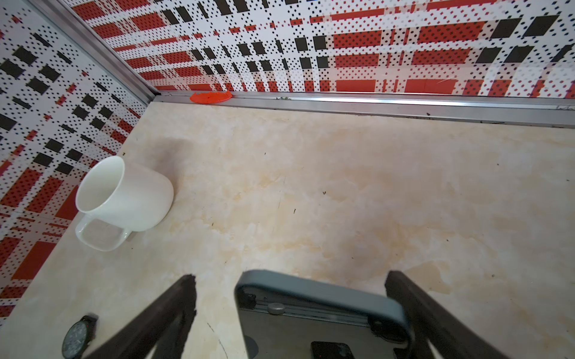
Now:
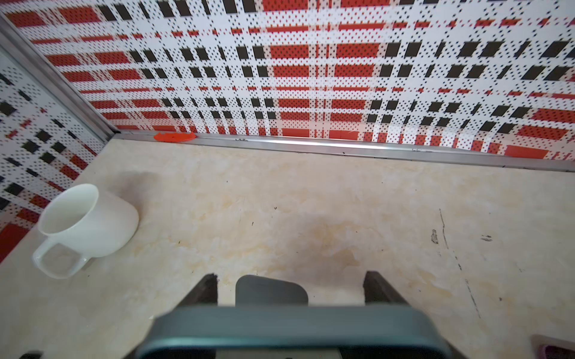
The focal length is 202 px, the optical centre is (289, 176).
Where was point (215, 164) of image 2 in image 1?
[251, 130]
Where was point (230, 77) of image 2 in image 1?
[266, 8]
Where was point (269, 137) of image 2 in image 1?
[318, 94]
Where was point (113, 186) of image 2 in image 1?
[151, 154]
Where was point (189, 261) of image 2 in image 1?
[222, 248]
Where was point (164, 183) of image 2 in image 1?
[199, 153]
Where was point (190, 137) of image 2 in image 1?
[226, 97]
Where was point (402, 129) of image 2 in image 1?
[544, 71]
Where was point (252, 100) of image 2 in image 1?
[297, 40]
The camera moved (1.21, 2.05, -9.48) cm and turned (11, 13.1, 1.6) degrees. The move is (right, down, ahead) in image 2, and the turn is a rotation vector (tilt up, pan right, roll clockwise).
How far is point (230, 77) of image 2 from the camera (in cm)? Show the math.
Same point in image 1: (266, 8)
Lens distortion: small, but non-square pixels can throw off triangulation
Depth ≈ 41.3 cm
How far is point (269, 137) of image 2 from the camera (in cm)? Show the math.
Same point in image 1: (318, 94)
Lens distortion: small
With the camera's turn undone = (318, 94) rotated by (-11, -13.1, -1.6) degrees = (269, 137)
Shift in x = 269 − 269 = 0 px, too small to triangulate
Depth ≈ 51.4 cm
